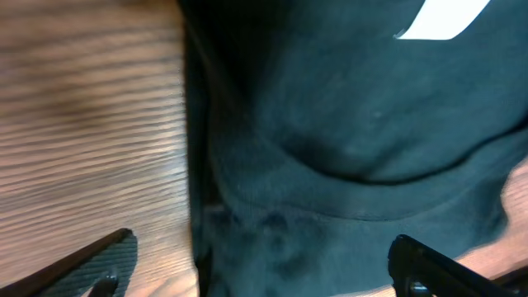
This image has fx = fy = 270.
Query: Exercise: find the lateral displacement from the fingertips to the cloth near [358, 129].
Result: 0.053 meters to the right.
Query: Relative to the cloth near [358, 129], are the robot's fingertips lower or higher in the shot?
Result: Lower.
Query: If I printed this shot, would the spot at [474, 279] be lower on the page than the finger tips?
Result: Yes.
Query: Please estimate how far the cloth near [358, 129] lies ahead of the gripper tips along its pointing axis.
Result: 0.069 meters.
